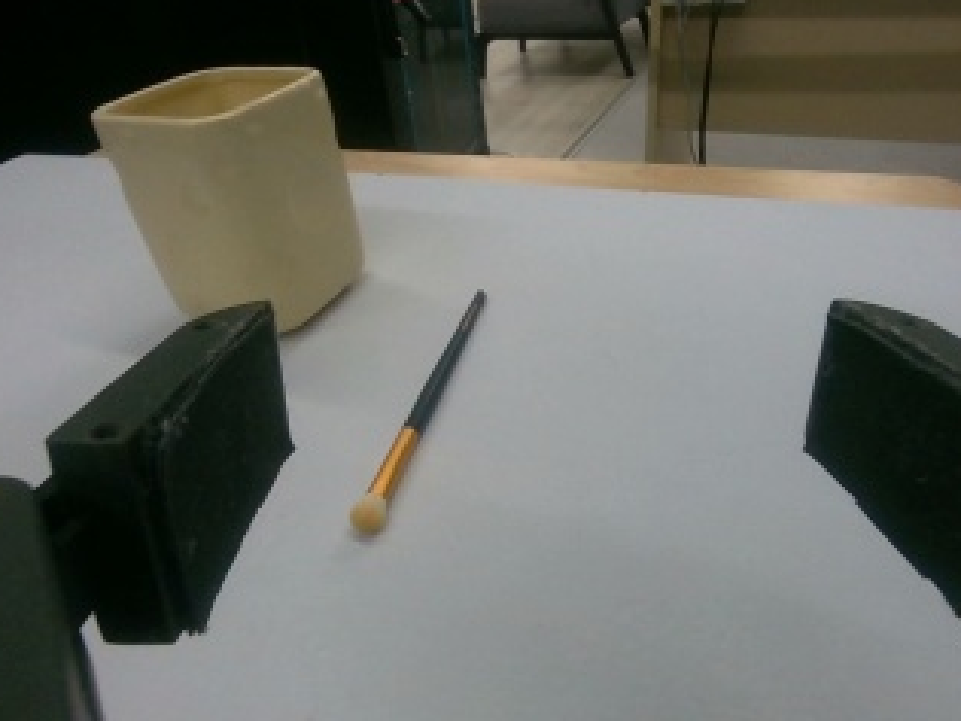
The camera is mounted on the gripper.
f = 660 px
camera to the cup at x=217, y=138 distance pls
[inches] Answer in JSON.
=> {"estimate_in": 10.5}
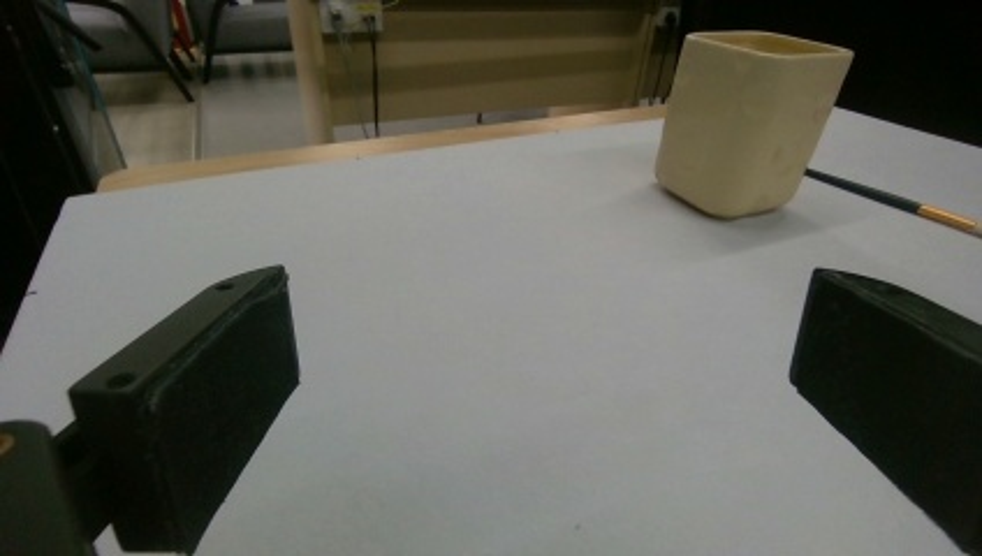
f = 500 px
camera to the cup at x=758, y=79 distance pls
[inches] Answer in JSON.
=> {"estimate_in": 11.8}
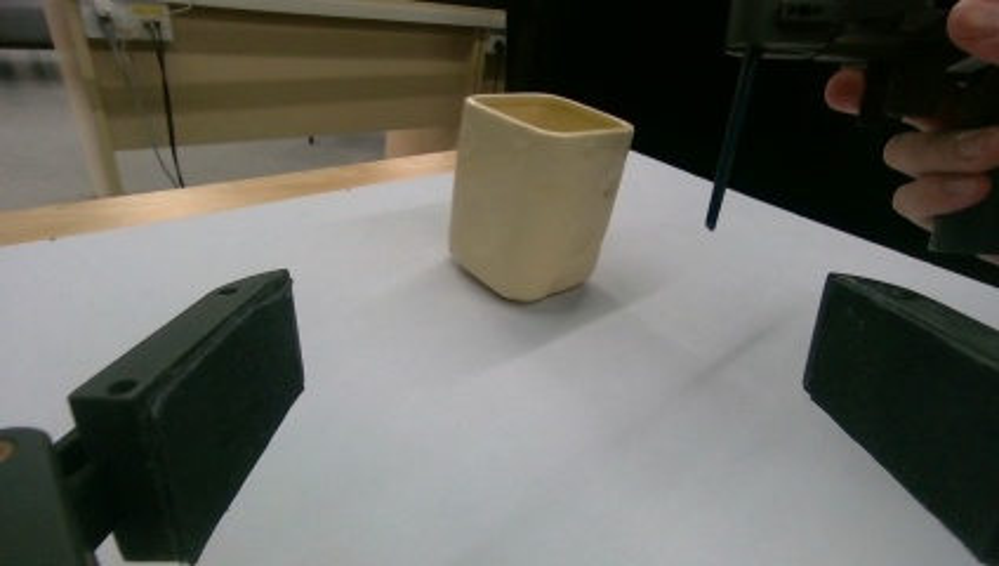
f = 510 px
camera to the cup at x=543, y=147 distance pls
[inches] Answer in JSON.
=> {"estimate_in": 10.5}
